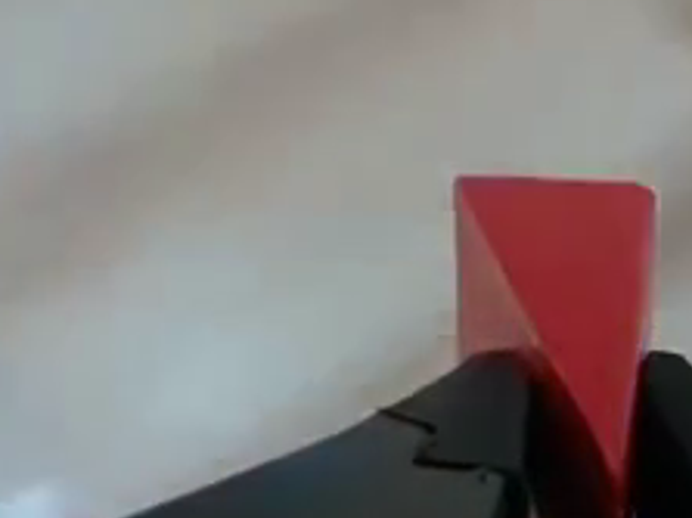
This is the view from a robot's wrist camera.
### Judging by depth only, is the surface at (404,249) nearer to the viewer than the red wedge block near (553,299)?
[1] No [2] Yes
[1]

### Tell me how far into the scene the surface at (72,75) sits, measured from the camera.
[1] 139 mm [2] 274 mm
[2]

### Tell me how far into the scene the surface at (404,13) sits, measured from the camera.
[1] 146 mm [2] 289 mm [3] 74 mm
[2]

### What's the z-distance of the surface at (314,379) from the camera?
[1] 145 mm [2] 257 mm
[2]

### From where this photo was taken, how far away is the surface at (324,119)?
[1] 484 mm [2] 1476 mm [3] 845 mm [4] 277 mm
[4]

